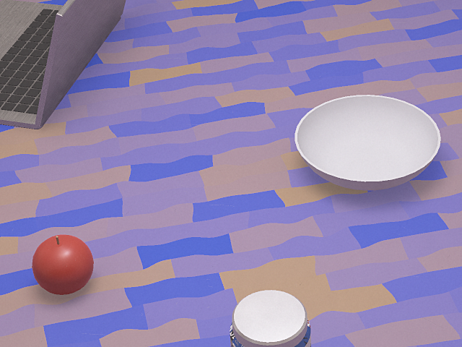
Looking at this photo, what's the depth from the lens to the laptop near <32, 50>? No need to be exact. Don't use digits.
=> one hundred fifty-four centimetres
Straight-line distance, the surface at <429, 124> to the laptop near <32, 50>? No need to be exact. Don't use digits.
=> sixty centimetres
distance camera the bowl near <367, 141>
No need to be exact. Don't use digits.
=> one hundred thirty-three centimetres
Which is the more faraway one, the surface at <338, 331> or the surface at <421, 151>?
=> the surface at <421, 151>
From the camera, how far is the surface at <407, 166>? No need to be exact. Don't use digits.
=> one hundred twenty-eight centimetres
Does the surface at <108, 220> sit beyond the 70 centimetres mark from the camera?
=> yep
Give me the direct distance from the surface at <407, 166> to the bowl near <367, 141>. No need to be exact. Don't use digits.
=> seven centimetres
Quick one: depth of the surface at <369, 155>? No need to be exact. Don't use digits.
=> one hundred thirty-one centimetres
